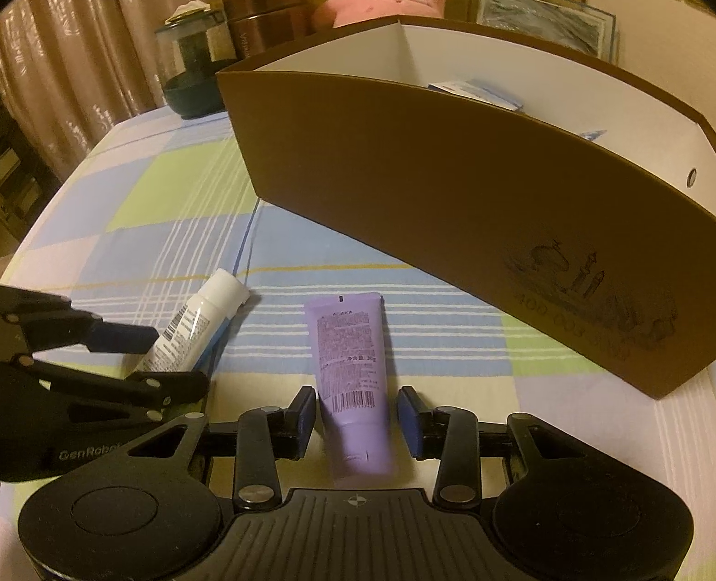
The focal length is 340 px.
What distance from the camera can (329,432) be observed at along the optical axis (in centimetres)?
12.5

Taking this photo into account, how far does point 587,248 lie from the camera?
0.404 ft

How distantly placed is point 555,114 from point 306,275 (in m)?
0.296

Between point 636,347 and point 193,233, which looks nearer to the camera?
point 636,347

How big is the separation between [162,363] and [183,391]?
0.103 feet

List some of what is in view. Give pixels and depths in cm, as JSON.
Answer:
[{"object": "brown box", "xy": [449, 202], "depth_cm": 15.8}, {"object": "purple tube", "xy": [353, 376], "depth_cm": 13.7}]

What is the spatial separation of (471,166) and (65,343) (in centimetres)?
22.2

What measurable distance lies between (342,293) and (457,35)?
30.1cm

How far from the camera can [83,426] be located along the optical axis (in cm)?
7.7

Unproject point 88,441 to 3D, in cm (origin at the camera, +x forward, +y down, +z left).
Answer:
(7.6, 4.6, 8.6)

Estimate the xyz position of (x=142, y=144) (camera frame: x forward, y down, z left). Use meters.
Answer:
(0.398, -0.219, 0.312)

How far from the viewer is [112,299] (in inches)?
8.88

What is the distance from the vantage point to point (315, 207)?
23.6 centimetres

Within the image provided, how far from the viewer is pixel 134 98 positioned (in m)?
1.095

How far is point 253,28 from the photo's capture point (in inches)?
12.86

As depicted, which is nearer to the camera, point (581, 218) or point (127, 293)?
point (581, 218)

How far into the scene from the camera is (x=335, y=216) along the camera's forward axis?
22.8 cm

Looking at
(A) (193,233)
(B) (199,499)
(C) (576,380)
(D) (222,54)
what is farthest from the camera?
(D) (222,54)
